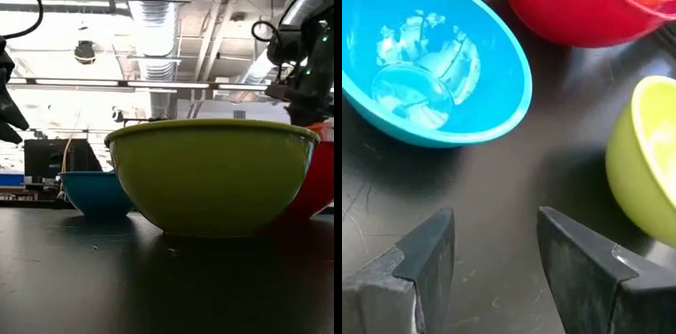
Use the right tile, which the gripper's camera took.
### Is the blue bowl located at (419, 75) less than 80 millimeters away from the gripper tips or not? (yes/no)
no

